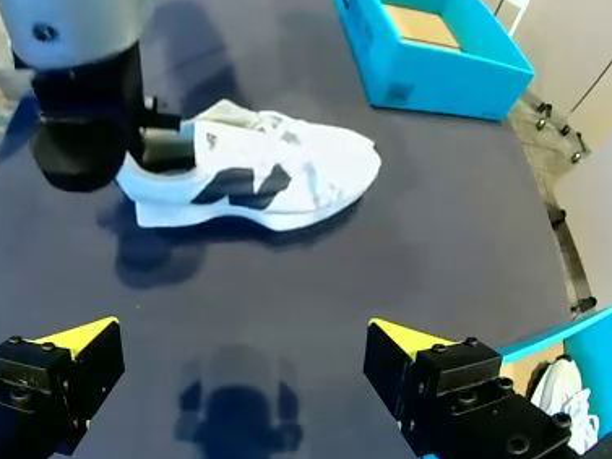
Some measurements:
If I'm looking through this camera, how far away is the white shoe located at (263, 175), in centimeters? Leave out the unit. 32.2
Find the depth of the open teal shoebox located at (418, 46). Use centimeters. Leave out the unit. 42.0
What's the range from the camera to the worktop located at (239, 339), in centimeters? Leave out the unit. 37.2
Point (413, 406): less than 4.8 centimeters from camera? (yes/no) no
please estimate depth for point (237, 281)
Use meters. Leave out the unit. 0.397
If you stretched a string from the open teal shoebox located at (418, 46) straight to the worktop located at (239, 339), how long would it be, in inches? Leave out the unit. 17.9
